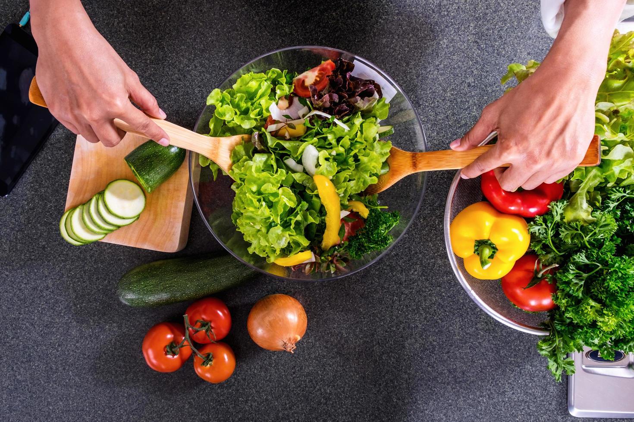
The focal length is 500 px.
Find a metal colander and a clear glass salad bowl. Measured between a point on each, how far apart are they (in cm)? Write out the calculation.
Metal colander: pixel (485, 287), depth ≈ 62.9 cm
Clear glass salad bowl: pixel (392, 198), depth ≈ 62.3 cm
Gap in the image plane ≈ 16.3 cm
Depth gap = 62.9 − 62.3 = 0.6 cm
Total distance = √(gap in the image plane² + depth gap²) = √(16.3² + 0.6²) = 16.3 cm
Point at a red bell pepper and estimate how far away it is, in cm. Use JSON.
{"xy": [520, 197], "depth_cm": 57.3}
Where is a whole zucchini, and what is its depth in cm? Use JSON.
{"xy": [181, 280], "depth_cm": 67.3}
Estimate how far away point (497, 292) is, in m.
0.632
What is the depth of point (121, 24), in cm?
67.7
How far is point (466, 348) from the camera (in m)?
0.693
